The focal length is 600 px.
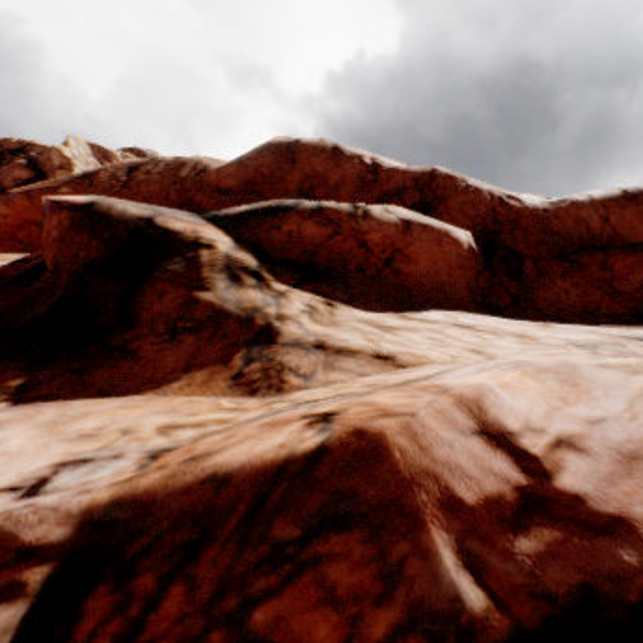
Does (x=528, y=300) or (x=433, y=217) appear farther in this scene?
(x=433, y=217)

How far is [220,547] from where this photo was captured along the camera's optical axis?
4.52 meters

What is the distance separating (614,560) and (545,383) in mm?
2118

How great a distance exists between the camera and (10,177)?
2908 inches

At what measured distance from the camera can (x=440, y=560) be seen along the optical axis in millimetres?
3710

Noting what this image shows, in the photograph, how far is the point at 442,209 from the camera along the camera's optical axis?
18.3 meters

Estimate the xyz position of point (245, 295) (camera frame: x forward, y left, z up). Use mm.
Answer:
(12079, 1435, 559)

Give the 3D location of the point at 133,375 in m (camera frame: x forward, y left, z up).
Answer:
(10.83, 3.14, -0.88)

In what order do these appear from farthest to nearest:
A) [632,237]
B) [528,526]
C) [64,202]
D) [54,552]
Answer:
[632,237]
[64,202]
[54,552]
[528,526]

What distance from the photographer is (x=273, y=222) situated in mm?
15565

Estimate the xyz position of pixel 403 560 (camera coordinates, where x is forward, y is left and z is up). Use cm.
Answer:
(381, -54, -148)

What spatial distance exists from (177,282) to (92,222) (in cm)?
361

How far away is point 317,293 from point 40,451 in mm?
6678

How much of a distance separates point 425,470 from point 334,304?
8.75m

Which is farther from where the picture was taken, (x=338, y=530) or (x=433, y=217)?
(x=433, y=217)

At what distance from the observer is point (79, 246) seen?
47.7ft

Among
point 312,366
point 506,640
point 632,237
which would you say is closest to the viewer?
point 506,640

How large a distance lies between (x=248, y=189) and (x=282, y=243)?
5.42m

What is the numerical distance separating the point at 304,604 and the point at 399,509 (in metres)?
0.82

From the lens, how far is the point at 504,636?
10.9ft

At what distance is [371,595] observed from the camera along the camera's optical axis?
3.72 metres

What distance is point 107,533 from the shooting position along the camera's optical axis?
5.24 metres

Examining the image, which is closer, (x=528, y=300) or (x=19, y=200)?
(x=528, y=300)
